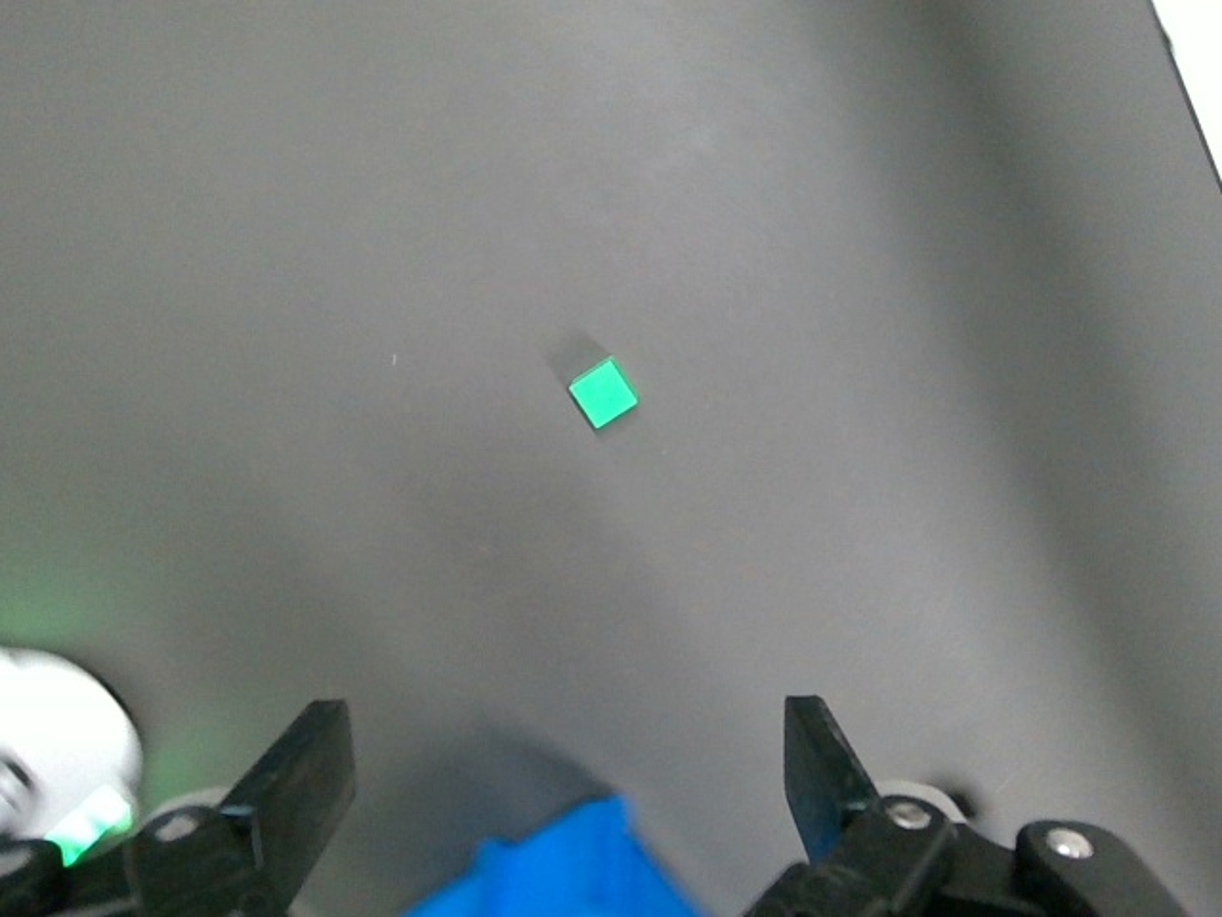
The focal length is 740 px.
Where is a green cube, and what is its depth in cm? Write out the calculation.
Pixel: (604, 396)
Edge pixels: (588, 369), (618, 416)
Span in the image = √((618 - 588)² + (416 - 369)²) = 56 px
Physical span ≈ 4.1 cm
Depth = focal length × physical span / span in the image = 740 × 4.1 / 56 = 54.2 cm
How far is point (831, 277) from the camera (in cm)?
52.8
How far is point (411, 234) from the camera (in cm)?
52.6
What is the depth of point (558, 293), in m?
0.535
